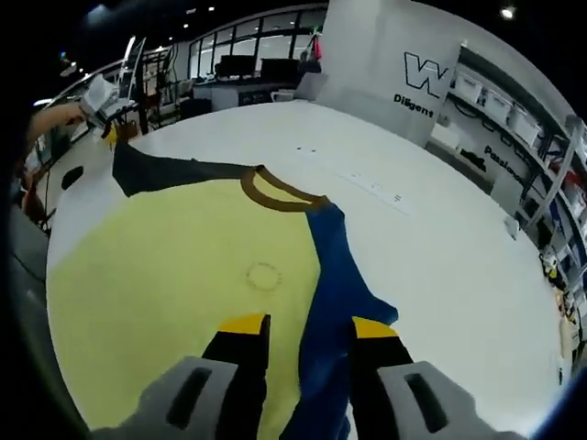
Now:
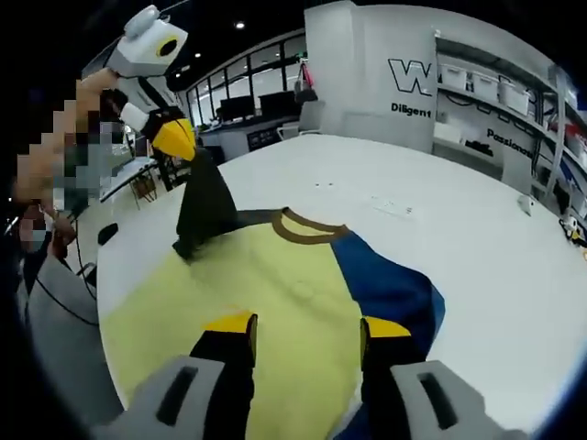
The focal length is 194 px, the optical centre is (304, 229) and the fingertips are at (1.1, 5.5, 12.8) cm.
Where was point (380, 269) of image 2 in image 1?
[346, 258]
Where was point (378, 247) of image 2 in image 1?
[350, 232]
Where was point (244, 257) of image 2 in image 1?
[205, 214]
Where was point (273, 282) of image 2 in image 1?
[233, 249]
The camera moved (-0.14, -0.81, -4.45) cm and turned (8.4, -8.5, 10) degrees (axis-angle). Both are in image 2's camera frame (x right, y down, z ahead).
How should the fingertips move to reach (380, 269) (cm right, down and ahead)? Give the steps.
Match in image 1: (346, 258)
Lens distortion: too large to triangulate
Estimated depth ≈ 23.3 cm
Right of the camera ≈ 9.8 cm
Down from the camera ≈ 5.2 cm
From the fingertips = (right, down, depth) - fingertips = (9.8, 5.2, 23.3) - (1.1, 5.5, 12.8) = (8.7, -0.3, 10.5) cm
Is that point where the fingertips would close? no
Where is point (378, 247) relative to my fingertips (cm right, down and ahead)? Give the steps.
Match in image 1: (350, 232)
Lens distortion: too large to triangulate
Estimated depth ≈ 28.4 cm
Right of the camera ≈ 11.4 cm
Down from the camera ≈ 2.8 cm
From the fingertips = (right, down, depth) - fingertips = (11.4, 2.8, 28.4) - (1.1, 5.5, 12.8) = (10.3, -2.7, 15.6) cm
Is that point where the fingertips would close? no
